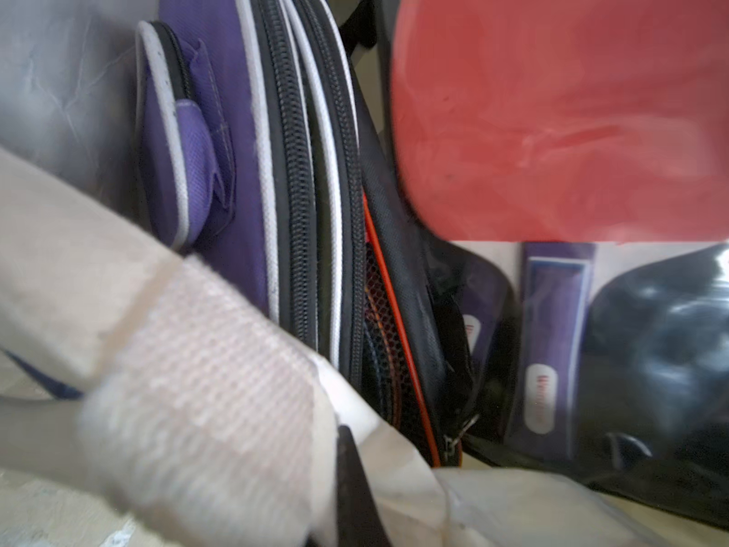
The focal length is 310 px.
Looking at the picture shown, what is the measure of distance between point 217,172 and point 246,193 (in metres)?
0.02

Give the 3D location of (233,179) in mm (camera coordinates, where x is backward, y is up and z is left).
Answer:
(-101, 30, 45)

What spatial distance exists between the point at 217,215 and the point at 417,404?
116 mm

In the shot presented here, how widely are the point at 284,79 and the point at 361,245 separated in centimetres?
5.8

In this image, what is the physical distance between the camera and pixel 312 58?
0.345 ft

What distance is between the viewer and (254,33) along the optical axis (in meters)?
0.09

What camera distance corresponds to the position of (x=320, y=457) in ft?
0.23

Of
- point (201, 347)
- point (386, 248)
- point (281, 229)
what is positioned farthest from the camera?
point (386, 248)

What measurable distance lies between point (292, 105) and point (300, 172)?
0.067 ft

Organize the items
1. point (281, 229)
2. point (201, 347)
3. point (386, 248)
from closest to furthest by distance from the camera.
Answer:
point (201, 347) < point (281, 229) < point (386, 248)

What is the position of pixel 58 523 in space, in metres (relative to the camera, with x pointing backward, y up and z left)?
(-0.151, -0.126, 0.164)

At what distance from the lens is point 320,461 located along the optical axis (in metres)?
0.07

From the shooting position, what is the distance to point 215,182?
0.10 meters

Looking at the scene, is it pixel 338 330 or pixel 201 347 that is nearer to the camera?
pixel 201 347

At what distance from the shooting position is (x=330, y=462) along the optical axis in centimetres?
7.0

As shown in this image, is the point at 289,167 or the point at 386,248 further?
the point at 386,248

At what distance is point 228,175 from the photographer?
0.335 ft

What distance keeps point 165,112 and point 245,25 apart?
38 millimetres

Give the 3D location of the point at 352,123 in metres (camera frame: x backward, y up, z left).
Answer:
(-0.114, 0.053, 0.005)

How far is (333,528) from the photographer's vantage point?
0.203 ft

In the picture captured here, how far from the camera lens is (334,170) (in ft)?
0.35
